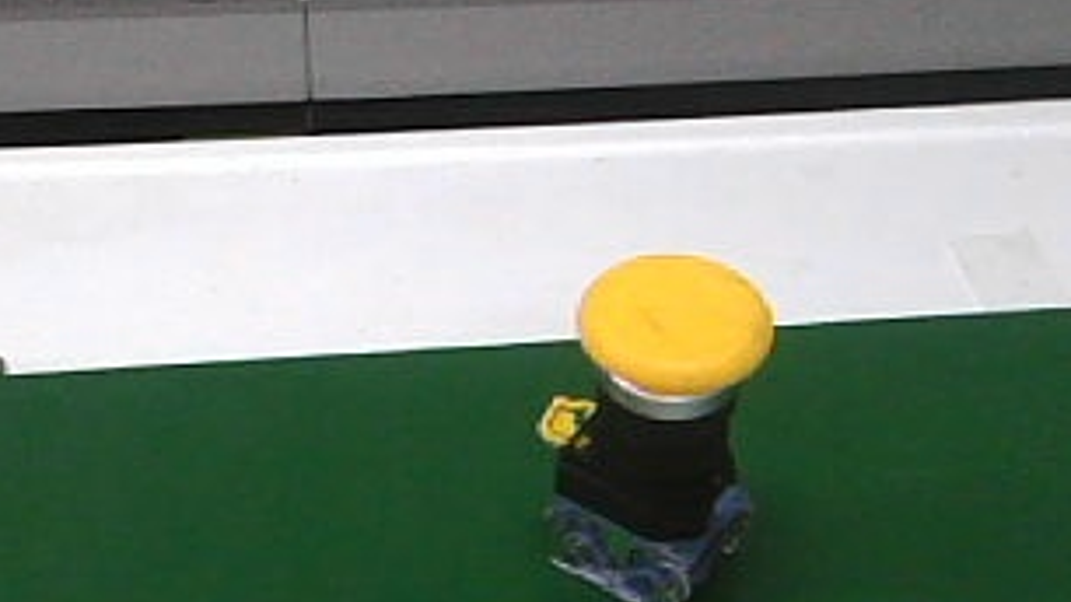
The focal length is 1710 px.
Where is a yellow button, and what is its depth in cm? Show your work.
Position in the image: (666, 320)
Opposite edges: (579, 325), (771, 325)
Apparent span = 771 − 579 = 192 px
Physical span ≈ 3.7 cm
Depth = focal length × physical span / apparent span = 1710 × 3.7 / 192 = 33.0 cm
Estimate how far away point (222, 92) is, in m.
0.611
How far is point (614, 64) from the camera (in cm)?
61.2
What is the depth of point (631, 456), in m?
0.344
